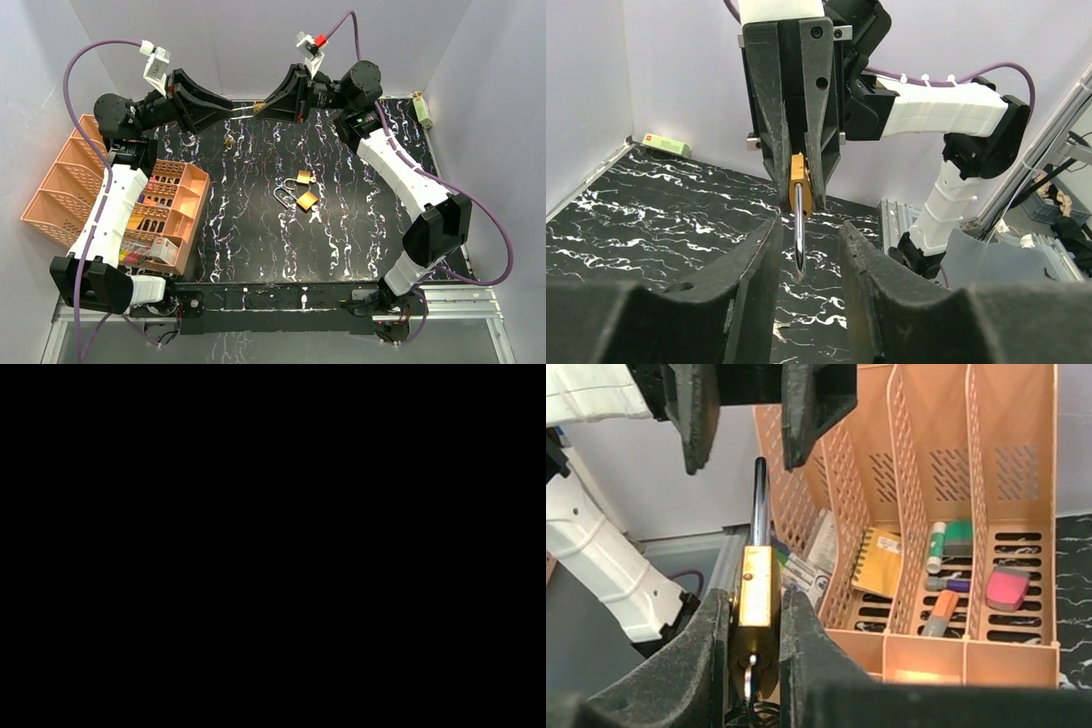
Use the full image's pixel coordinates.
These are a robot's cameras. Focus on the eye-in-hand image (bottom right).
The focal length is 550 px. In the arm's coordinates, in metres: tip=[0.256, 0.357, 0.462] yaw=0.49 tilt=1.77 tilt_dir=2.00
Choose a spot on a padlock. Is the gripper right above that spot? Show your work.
Padlock: at (757, 589)
Where the gripper would land: (760, 601)
Gap right in the picture ~ 0.005 m
Gap up in the picture ~ -0.013 m (measured in the arm's xy plane; from this camera angle, the point appears above the landing spot)
Picture right, in the arm's axes = (cos(yaw), sin(yaw)) = (cos(0.49), sin(0.49)) = (0.882, 0.471)
Picture up, in the arm's axes = (-sin(yaw), cos(yaw)) = (-0.471, 0.882)
Move = gap right * picture right + gap up * picture up = 0.005 * (0.882, 0.471) + (-0.013) * (-0.471, 0.882) = (0.011, -0.009) m
Goal = tip + move = (0.256, 0.357) + (0.011, -0.009) = (0.267, 0.348) m
Distance to move = sqrt(0.011**2 + (-0.009)**2) = 0.014 m
Lined up (within 0.02 m)? 0.014 < 0.02, so yes
